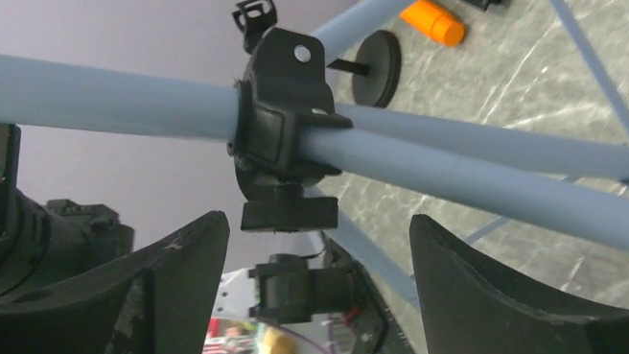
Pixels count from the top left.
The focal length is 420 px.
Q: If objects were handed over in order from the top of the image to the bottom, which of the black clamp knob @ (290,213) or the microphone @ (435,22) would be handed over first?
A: the microphone
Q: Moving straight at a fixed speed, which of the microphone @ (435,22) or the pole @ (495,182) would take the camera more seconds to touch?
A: the microphone
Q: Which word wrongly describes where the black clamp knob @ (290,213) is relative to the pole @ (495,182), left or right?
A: right
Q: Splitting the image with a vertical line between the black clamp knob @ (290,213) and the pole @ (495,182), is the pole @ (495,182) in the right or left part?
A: right
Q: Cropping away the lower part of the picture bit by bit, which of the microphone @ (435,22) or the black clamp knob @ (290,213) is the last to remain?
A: the microphone
